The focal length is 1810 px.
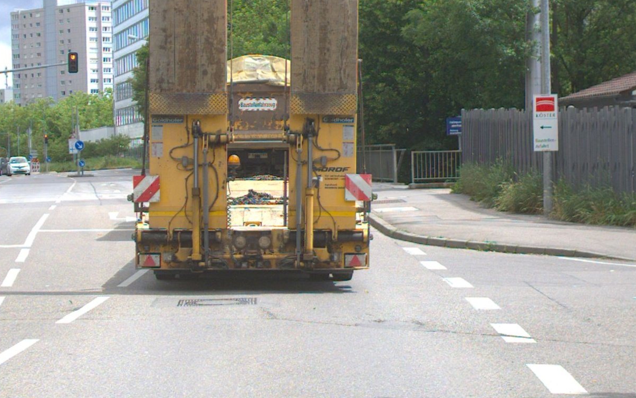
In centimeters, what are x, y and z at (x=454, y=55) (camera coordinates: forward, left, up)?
(5554, -420, 436)

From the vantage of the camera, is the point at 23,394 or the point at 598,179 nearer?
the point at 23,394

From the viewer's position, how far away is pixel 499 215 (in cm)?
3327

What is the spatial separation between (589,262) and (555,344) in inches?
446

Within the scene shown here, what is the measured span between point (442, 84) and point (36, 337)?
45.7 meters

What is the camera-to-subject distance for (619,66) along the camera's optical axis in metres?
55.5

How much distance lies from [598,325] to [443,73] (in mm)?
44342

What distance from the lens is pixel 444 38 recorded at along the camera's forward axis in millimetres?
54654

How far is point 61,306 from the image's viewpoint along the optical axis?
57.6 feet

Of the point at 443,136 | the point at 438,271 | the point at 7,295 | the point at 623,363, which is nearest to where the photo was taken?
the point at 623,363

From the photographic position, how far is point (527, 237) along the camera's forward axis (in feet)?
93.2

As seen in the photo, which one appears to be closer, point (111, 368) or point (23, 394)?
point (23, 394)

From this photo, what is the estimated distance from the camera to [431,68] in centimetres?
6019

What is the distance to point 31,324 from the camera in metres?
15.6

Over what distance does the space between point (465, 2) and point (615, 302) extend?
111ft

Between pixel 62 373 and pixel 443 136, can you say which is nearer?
pixel 62 373

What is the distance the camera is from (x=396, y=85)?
195 feet

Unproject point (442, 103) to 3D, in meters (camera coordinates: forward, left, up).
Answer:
(61.72, -4.23, 3.23)

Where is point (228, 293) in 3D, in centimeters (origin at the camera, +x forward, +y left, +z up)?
(1936, 96, -100)

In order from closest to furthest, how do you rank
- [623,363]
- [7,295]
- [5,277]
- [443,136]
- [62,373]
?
[62,373], [623,363], [7,295], [5,277], [443,136]

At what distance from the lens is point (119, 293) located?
63.0 ft

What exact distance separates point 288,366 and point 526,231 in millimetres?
17000

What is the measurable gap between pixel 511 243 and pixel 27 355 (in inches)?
609
